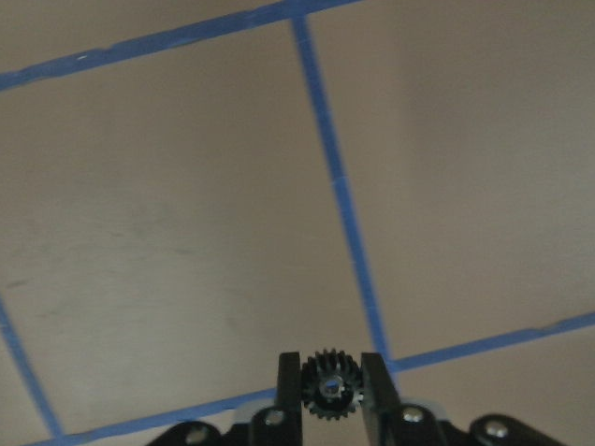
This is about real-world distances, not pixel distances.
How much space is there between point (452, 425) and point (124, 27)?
0.837 feet

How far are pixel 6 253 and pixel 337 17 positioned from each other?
25.2 cm

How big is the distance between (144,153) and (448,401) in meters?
0.269

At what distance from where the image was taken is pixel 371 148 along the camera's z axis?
0.270m

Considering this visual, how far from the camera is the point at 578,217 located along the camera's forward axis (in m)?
0.285

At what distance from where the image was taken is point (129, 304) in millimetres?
288

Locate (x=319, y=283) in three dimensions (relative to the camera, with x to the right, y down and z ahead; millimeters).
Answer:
(15, 40, 289)

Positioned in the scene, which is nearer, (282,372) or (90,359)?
(282,372)

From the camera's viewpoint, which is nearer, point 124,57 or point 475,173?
point 124,57

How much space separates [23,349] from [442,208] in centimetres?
29.4

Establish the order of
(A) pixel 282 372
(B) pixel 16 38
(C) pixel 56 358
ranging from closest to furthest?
(A) pixel 282 372
(B) pixel 16 38
(C) pixel 56 358

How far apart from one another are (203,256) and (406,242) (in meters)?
0.132

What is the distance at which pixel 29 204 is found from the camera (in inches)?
10.63

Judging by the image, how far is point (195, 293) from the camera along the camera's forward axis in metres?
0.287

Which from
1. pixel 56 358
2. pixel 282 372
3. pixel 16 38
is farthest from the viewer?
pixel 56 358

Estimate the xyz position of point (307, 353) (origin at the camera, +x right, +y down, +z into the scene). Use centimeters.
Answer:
(0.7, 9.0, 30.0)

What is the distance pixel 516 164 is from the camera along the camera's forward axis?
275mm

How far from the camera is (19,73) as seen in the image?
0.252 meters

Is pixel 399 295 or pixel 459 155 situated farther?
pixel 399 295

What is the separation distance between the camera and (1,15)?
0.245 metres

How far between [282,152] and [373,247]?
3.34 inches

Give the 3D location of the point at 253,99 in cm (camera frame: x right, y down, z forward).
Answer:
(-2.6, -7.4, 26.0)

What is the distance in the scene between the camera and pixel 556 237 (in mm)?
287
